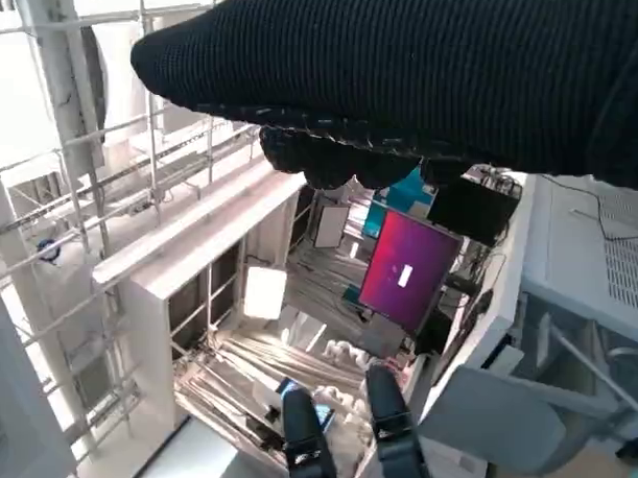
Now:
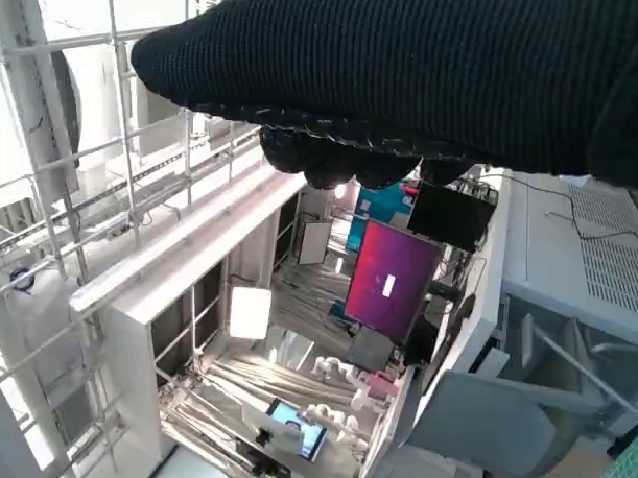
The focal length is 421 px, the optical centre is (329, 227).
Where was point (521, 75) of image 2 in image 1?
on the gripper
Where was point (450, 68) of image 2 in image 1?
on the gripper
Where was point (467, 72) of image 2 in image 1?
on the gripper
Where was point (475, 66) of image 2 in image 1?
on the gripper
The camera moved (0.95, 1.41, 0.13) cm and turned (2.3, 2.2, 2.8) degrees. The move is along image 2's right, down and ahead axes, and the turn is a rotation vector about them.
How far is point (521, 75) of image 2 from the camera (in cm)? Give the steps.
In image 1: it moves with the camera, so can't triangulate
Depth ≈ 5.6 cm
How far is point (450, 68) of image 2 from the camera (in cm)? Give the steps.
In image 1: it moves with the camera, so can't triangulate
Depth ≈ 6.0 cm
